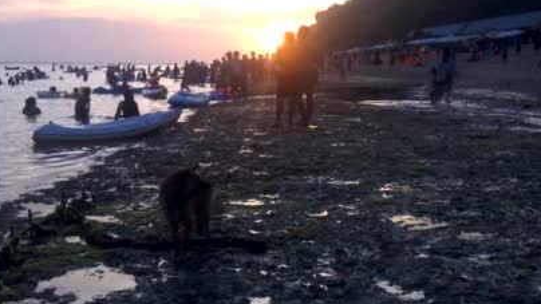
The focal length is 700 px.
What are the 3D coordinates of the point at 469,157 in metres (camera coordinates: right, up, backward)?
(3.32, -0.09, -11.53)

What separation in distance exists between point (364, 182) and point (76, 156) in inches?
300

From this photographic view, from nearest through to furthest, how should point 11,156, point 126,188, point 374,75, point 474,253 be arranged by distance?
point 474,253 < point 126,188 < point 11,156 < point 374,75

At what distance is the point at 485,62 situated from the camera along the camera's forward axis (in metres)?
49.3

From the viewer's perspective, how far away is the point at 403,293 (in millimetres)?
5193

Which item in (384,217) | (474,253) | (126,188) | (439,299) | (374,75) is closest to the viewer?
(439,299)

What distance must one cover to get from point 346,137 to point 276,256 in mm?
8692

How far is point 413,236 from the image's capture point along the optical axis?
6.76m

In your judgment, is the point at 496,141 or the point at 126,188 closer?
the point at 126,188

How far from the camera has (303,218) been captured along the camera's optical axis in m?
7.64

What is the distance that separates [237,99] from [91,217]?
23.6 meters

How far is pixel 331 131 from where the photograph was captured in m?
15.7

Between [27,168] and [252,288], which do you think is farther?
[27,168]

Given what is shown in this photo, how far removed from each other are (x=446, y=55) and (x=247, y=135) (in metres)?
9.03

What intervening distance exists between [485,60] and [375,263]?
1866 inches

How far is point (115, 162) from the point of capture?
522 inches

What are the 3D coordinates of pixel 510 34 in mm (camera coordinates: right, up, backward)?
(17130, 8406, -49337)

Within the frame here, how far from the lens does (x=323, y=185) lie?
9521mm

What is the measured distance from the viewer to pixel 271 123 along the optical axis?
18.3 meters

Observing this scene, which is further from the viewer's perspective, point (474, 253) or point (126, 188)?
point (126, 188)

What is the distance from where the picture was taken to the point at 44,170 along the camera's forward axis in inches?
521

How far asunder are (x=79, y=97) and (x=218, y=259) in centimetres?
1885

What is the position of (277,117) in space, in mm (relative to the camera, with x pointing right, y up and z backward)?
(179, 823, -16620)
